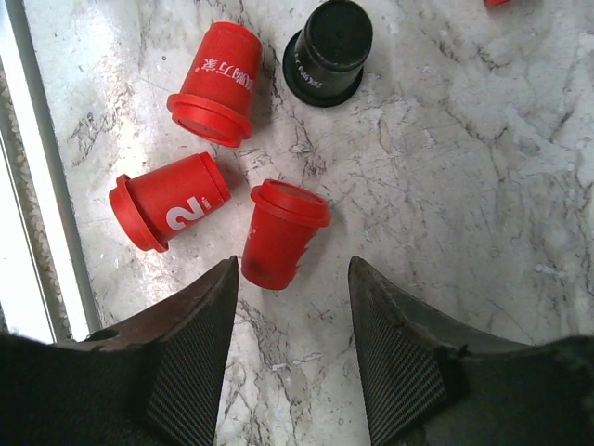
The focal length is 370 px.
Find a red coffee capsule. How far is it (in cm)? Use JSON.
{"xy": [155, 204], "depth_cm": 14.3}
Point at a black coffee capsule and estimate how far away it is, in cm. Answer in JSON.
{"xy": [325, 56], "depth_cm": 12.9}
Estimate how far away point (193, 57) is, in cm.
16.6
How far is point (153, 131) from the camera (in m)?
0.17
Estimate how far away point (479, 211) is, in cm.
18.6
